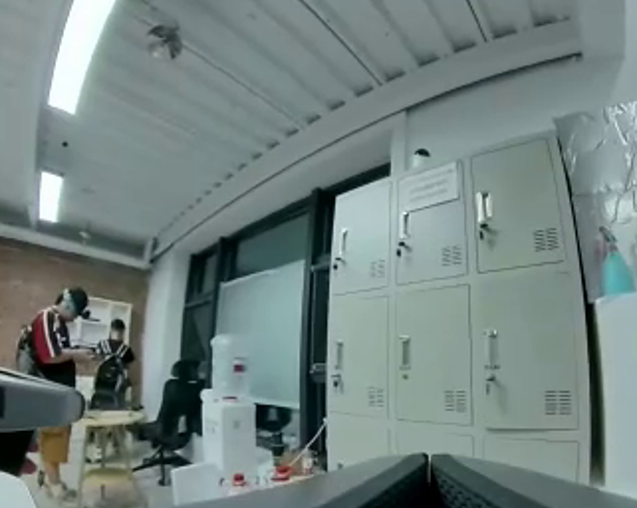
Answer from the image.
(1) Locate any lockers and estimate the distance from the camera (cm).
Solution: column 451, row 330, 81 centimetres
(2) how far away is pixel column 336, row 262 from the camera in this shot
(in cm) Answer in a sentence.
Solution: The estimated depth of pixel column 336, row 262 from the camera is 126 centimetres.
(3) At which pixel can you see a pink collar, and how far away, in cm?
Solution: There isn't a pink collar in this view.
